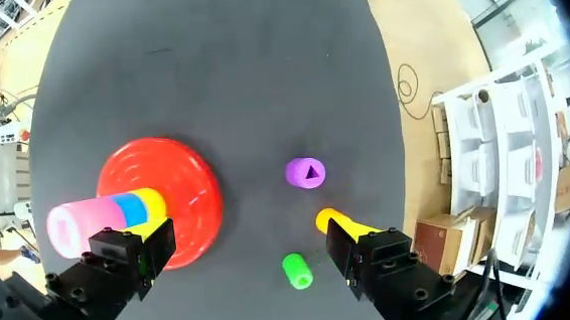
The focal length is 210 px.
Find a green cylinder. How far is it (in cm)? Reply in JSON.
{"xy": [297, 271], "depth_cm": 21.1}
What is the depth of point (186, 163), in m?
0.23
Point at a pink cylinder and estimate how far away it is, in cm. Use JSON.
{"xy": [87, 218], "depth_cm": 10.4}
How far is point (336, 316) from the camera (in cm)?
24.0
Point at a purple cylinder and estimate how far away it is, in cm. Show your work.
Pixel: (304, 172)
Opposite edges: (305, 158), (305, 187)
Apparent size = 187 − 158 = 29 px
Physical size ≈ 3.0 cm
Distance from the camera = focal length × physical size ÷ apparent size = 210 × 3.0 ÷ 29 = 21.7 cm
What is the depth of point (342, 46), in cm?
27.8
